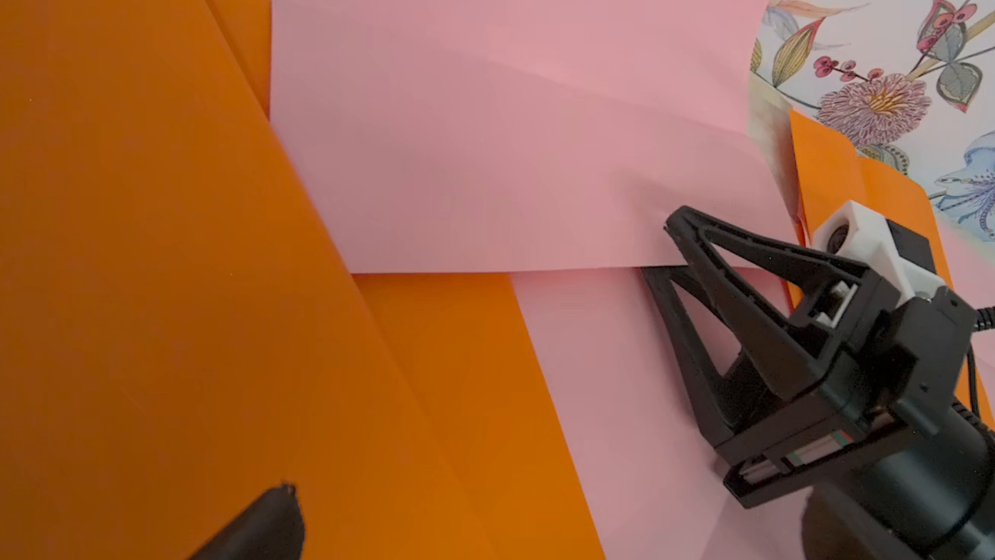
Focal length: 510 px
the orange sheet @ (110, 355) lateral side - left
